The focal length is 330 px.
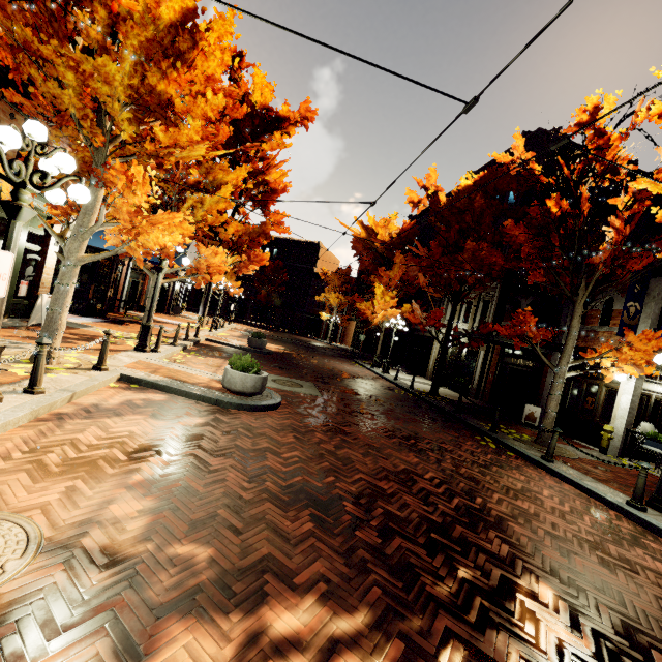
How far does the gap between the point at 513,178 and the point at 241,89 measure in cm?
1638

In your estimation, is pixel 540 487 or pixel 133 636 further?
pixel 540 487

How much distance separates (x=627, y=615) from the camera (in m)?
3.36

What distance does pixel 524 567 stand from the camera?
149 inches

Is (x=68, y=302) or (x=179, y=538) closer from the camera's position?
(x=179, y=538)

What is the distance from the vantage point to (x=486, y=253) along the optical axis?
36.9ft

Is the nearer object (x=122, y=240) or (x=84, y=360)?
(x=84, y=360)

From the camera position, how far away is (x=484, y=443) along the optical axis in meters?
9.14

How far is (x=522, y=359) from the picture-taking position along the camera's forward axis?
52.0ft

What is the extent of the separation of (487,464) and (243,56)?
909 inches

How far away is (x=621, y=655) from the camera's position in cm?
283

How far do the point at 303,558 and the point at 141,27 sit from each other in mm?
7963

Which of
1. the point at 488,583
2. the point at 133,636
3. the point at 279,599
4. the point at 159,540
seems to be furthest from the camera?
the point at 488,583

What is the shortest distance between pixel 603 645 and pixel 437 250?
40.8 feet

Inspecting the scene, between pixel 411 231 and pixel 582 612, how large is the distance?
74.0ft

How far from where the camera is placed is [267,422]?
6.65 meters

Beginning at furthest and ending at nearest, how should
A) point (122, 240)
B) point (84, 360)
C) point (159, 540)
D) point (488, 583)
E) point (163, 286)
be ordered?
point (163, 286), point (122, 240), point (84, 360), point (488, 583), point (159, 540)

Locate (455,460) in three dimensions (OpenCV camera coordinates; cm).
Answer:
(265, 276, 704)

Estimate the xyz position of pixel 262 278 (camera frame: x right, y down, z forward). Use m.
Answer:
(-10.43, -7.92, 50.19)

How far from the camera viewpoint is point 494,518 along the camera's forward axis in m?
4.80

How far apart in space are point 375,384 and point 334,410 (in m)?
7.13

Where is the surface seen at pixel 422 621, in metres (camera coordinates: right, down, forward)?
(0.75, 2.36, 2.70)

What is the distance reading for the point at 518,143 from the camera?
36.1 feet
